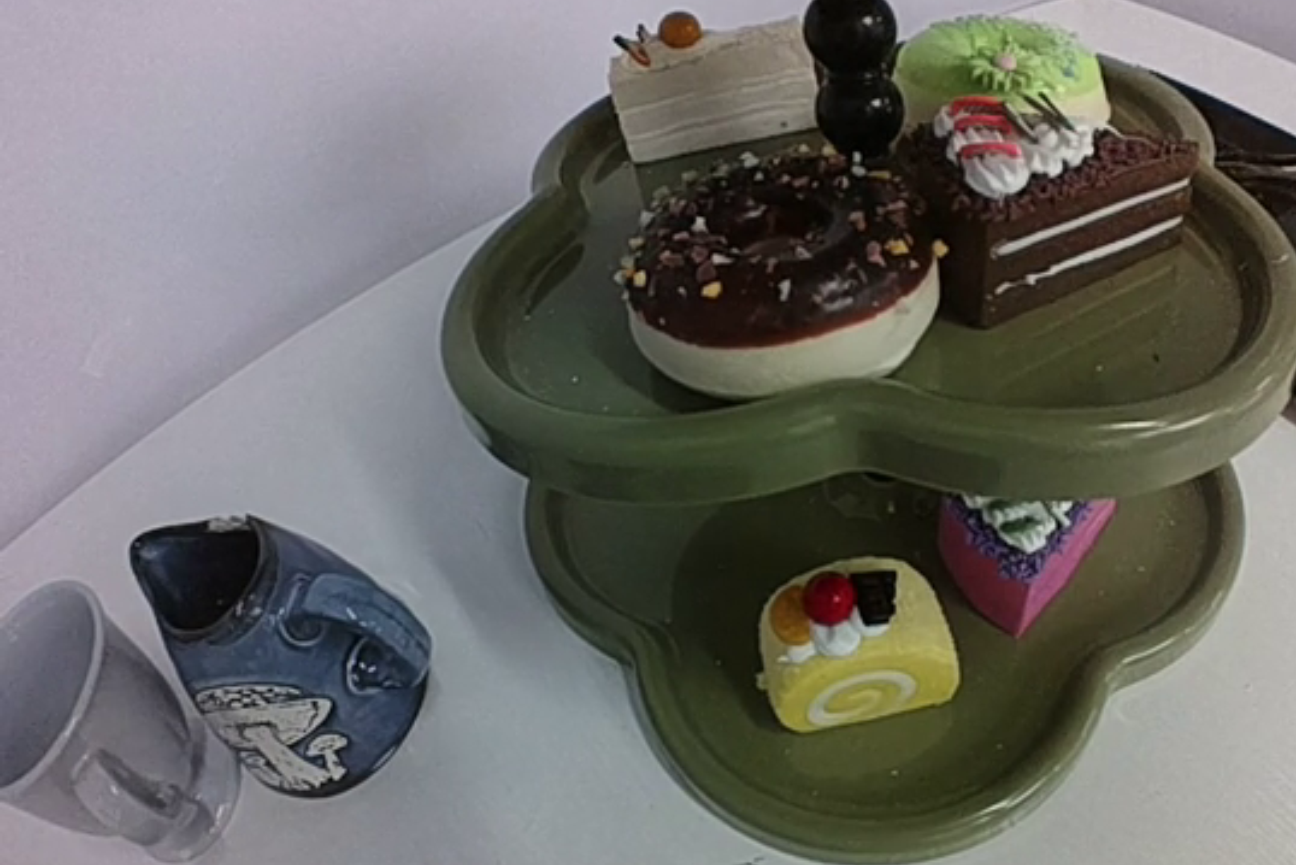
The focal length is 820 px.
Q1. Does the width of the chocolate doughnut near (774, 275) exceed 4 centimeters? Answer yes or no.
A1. yes

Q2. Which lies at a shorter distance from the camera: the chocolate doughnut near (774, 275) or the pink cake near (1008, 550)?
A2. It looks like the chocolate doughnut is nearer.

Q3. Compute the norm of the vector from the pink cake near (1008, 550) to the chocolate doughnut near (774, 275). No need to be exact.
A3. Approximately 14 centimeters.

